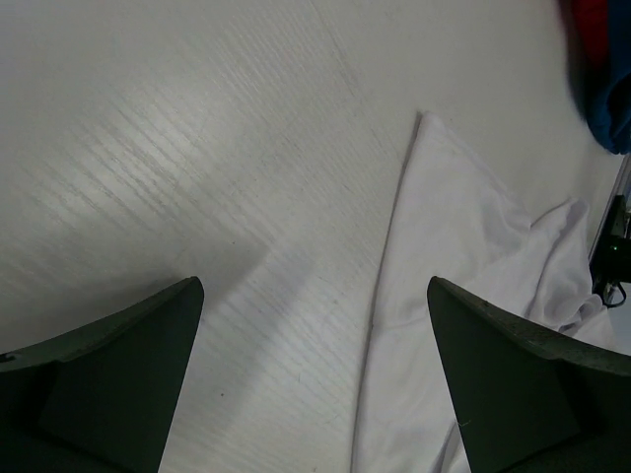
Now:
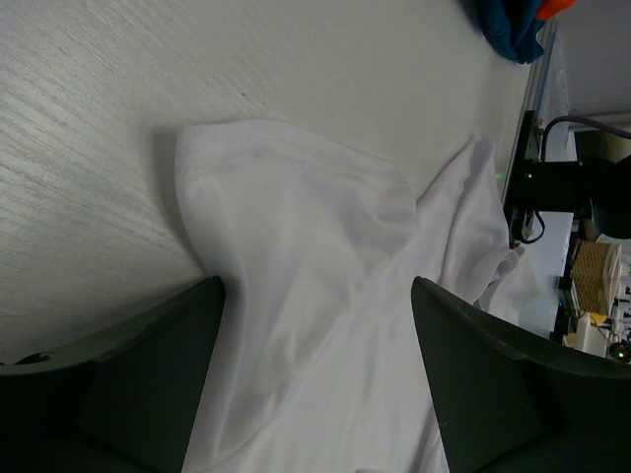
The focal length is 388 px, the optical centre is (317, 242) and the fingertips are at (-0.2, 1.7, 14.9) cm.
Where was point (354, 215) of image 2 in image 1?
[491, 214]
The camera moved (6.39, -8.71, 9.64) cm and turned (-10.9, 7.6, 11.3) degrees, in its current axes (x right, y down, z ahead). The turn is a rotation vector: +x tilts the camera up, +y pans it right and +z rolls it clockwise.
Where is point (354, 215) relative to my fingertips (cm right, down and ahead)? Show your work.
Same point in image 1: (491, 214)
Lens distortion: small
With the camera's turn undone = (491, 214) rotated by (10.9, -7.6, -11.3) degrees = (422, 113)
Shift in y = 113 - 215 = -102 px
Pixels from centre = 113 - 242 = -129 px
Depth = (focal length · move down - pixels from centre · move ahead) / shift = (388 · (-8.71) - (-129) · 9.64) / (-102) = (-3379.48 - (-1243.56)) / (-102) = -2135.92 / (-102) = 20.9 cm
Right of the camera = (x - centre x) · depth / focal length = (354 - 317) · 20.9 / 388 = 2.0 cm
Down from the camera = (y - centre y) · depth / focal length = (215 - 242) · 20.9 / 388 = -1.5 cm
From the fingertips = (right, down, depth) - fingertips = (2.0, -1.5, 20.9) - (-0.2, 1.7, 14.9) = (2.2, -3.2, 6.0) cm
Between the fingers? no
